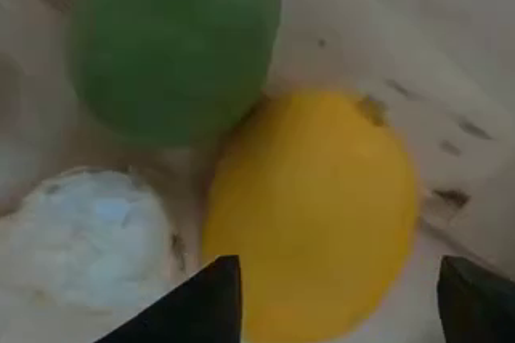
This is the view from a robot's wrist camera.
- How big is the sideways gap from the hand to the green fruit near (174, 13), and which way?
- 3.5 centimeters left, more or less.
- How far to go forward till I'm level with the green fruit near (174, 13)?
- 1.5 centimeters from the fingertips.
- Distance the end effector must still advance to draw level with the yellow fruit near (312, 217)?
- 1.5 centimeters ahead.
